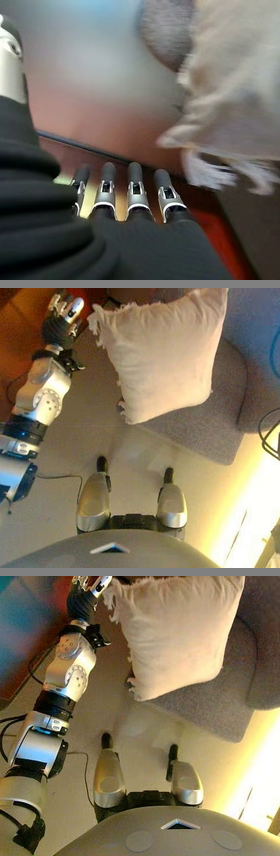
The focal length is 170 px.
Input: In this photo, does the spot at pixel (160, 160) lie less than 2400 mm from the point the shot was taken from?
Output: Yes.
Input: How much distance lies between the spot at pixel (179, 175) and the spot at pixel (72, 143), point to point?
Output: Around 623 mm.
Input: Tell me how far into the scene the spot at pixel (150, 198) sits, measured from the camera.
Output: Around 829 mm.
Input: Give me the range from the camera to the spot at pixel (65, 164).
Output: Around 751 mm.
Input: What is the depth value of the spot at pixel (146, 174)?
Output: Around 936 mm.
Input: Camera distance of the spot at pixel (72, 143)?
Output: Around 875 mm.
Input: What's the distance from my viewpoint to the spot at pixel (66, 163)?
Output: Around 759 mm.
